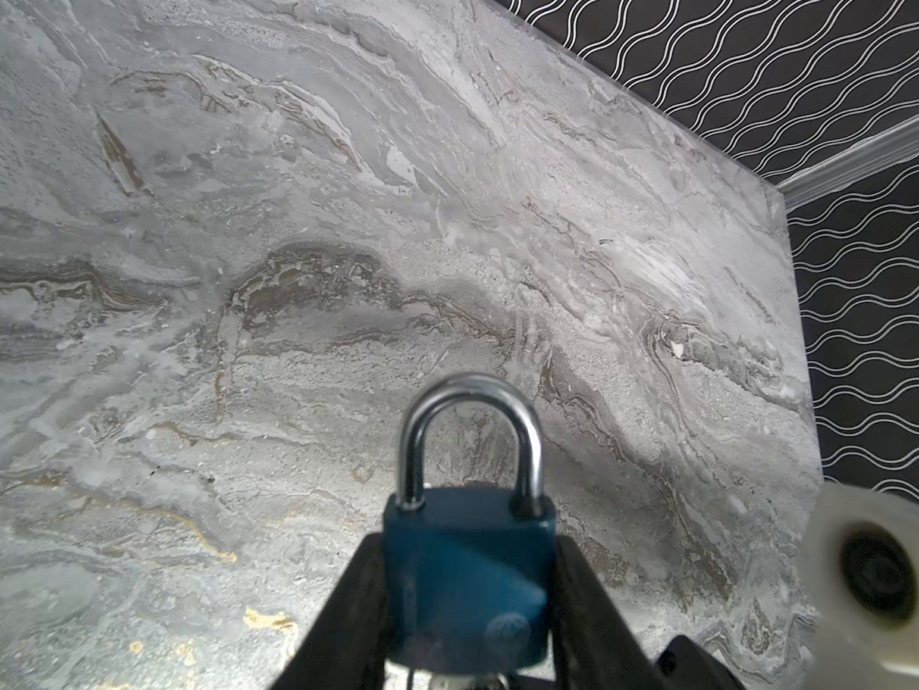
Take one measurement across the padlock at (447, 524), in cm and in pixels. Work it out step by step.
True size ≈ 3.7 cm
Opposite edges: (383, 524), (555, 524)
Size in the image = 555 - 383 = 172 px
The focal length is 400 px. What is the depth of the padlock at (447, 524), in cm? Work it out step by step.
Distance = focal length * true size / size in the image = 400 * 3.7 / 172 = 8.6 cm
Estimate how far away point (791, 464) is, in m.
0.523
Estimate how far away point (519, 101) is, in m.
0.423
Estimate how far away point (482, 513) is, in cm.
8.7
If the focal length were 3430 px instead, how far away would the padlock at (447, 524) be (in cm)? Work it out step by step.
Distance = focal length * true size / size in the image = 3430 * 3.7 / 172 = 73.8 cm
